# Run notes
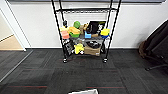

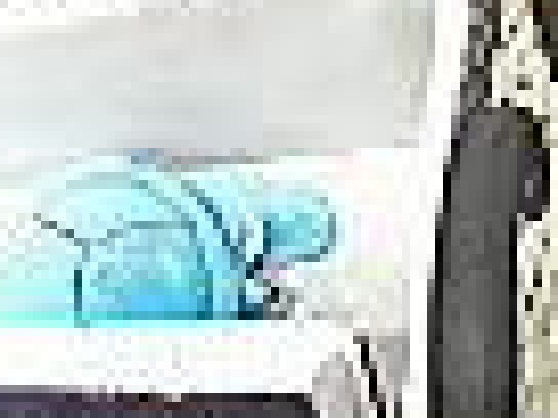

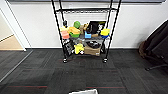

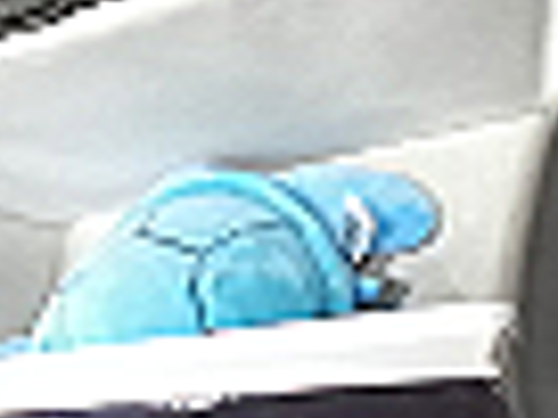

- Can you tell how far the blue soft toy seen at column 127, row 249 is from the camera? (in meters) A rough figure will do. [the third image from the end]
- That's 0.33 meters.
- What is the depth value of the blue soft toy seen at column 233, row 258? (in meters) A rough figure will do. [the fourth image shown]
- Estimated at 0.32 meters.
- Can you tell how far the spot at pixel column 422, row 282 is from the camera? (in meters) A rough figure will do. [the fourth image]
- The depth is 0.34 meters.
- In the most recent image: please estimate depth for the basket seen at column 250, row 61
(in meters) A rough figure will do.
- The basket seen at column 250, row 61 sits about 0.30 meters away.
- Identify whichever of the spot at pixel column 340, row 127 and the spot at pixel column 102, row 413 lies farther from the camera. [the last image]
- That's the spot at pixel column 340, row 127.
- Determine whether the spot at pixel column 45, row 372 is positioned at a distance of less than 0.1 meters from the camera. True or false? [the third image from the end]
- false
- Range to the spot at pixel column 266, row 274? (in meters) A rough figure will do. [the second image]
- Looks like 0.36 meters.
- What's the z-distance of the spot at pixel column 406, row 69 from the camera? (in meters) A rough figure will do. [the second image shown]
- 0.27 meters.
